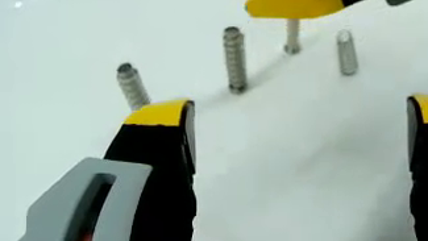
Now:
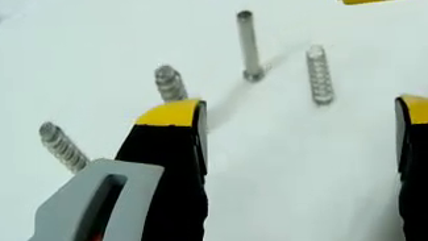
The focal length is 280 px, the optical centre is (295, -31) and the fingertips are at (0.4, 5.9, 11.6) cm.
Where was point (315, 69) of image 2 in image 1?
[343, 49]
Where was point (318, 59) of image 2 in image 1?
[345, 42]
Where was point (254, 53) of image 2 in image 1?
[297, 28]
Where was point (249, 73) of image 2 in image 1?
[289, 47]
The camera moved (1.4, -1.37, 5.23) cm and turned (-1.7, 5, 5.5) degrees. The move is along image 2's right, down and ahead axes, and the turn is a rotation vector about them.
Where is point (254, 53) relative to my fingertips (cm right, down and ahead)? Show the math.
Same point in image 1: (297, 28)
Lens distortion: small
Corrected for the turn = (297, 28) rotated by (1.7, -5, -5.5) degrees = (278, 20)
Shift in y = 20 - 53 = -33 px
Pixels from centre = 20 - (-31) = 51 px
Depth = (focal length * move down - pixels from centre * move ahead) / shift = (280 * (-1.37) - 51 * 5.23) / (-33) = (-383.6 - 266.73) / (-33) = -650.33 / (-33) = 19.7 cm
Right of the camera ~ -3.0 cm
Down from the camera ~ 6.1 cm
From the fingertips = (right, down, depth) - fingertips = (-3.0, 6.1, 19.7) - (0.4, 5.9, 11.6) = (-3.4, 0.2, 8.1) cm
Is that point where the fingertips would close? no
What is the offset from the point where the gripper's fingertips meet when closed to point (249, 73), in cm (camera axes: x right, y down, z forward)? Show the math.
Same point in image 1: (289, 47)
Lens distortion: too large to triangulate
Depth ~ 20.2 cm
Right of the camera ~ -3.5 cm
Down from the camera ~ 7.9 cm
From the fingertips = (right, down, depth) - fingertips = (-3.5, 7.9, 20.2) - (0.4, 5.9, 11.6) = (-3.9, 2.0, 8.6) cm
Is that point where the fingertips would close? no
